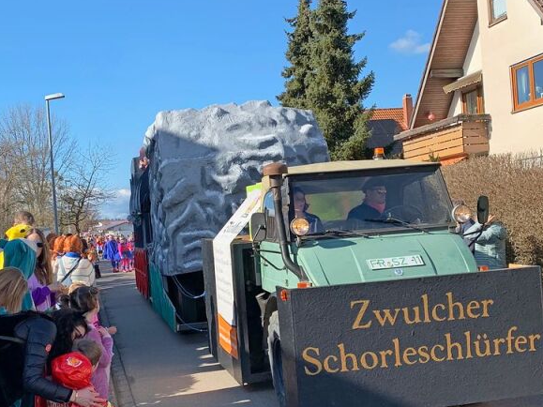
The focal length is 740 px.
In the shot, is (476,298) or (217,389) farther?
(217,389)

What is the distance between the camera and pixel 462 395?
18.7 feet

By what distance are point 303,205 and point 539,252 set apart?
16.9 feet

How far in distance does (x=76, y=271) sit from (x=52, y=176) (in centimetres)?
2025

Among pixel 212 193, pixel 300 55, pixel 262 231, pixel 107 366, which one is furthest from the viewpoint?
pixel 300 55

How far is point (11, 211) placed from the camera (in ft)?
114

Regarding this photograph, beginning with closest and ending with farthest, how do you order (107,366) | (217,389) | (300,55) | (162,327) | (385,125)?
(107,366) → (217,389) → (162,327) → (300,55) → (385,125)

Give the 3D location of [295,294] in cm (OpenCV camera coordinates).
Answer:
(18, 68, 543)

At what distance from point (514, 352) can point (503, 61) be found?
1555 centimetres

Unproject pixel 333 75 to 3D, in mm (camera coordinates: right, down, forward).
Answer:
(2699, -5603, 32911)

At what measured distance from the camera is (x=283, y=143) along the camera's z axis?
11358mm

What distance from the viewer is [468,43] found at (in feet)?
75.4

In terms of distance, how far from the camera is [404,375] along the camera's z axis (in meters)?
5.62

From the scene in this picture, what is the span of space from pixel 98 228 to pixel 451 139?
153 feet

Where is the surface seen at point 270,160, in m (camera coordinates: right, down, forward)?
(-0.02, -0.64, 11.19)

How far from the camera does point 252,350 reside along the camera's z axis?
709 cm

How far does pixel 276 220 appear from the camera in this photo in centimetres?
646

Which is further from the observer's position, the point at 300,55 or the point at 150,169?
the point at 300,55

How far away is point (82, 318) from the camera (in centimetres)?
443

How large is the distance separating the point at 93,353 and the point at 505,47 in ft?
58.4

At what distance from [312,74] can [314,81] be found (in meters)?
0.59

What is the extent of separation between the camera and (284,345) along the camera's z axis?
553cm

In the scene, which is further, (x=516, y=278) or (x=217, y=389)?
(x=217, y=389)
